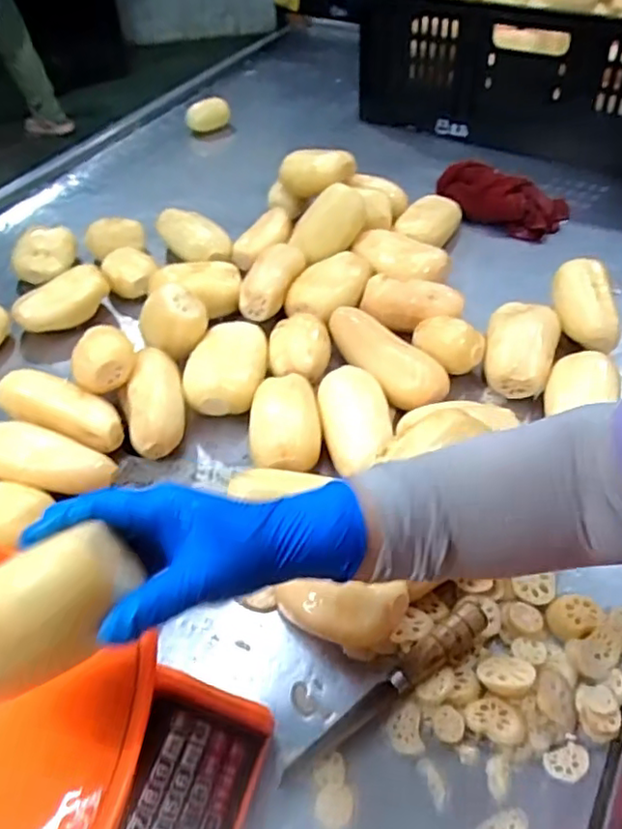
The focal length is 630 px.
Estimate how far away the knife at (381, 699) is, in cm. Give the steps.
Opposite edges: (280, 782), (479, 604)
True size across the view ~ 20.9 cm
Size in the image = sqrt((479 - 280)**2 + (782 - 604)**2) = 267 px
Distance = focal length * true size / size in the image = 630 * 20.9 / 267 = 49.3 cm
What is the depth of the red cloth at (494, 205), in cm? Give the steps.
Opposite edges: (440, 176), (567, 220)
True size across the view ~ 20.3 cm
Size in the image = sqrt((567 - 440)**2 + (220 - 176)**2) = 134 px
Distance = focal length * true size / size in the image = 630 * 20.3 / 134 = 95.4 cm
